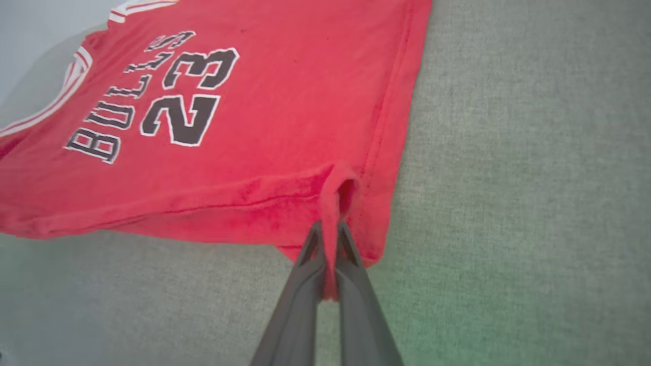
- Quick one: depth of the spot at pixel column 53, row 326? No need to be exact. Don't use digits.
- Nineteen centimetres
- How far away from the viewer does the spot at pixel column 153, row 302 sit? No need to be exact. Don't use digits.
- Seventeen centimetres
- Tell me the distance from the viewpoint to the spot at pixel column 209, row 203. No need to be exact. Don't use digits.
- Sixteen centimetres
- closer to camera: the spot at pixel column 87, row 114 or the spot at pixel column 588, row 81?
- The spot at pixel column 588, row 81
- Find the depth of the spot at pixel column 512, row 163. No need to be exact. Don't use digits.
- Thirteen centimetres
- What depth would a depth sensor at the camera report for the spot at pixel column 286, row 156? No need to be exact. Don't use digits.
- Sixteen centimetres
